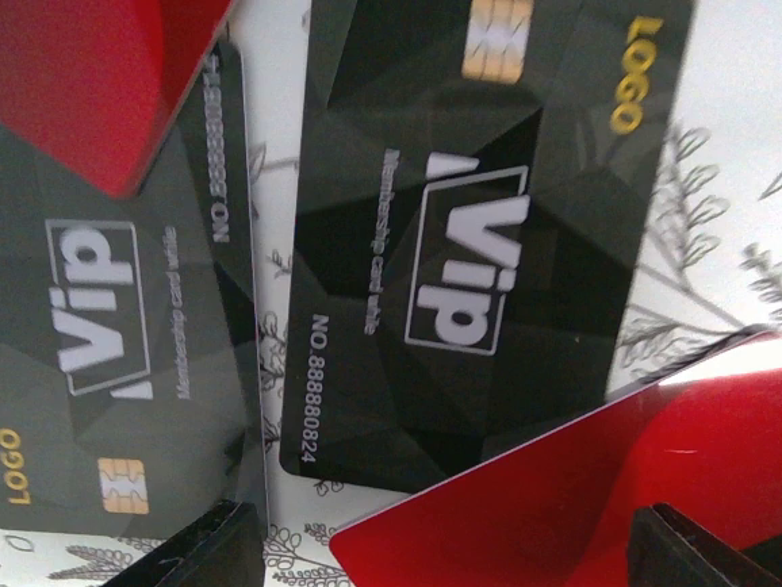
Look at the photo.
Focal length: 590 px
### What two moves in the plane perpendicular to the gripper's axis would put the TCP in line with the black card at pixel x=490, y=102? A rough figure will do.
0.01 meters to the right, then 0.06 meters up.

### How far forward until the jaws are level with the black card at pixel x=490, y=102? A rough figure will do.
About 0.02 meters.

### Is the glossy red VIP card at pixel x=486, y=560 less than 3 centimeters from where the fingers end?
Yes.

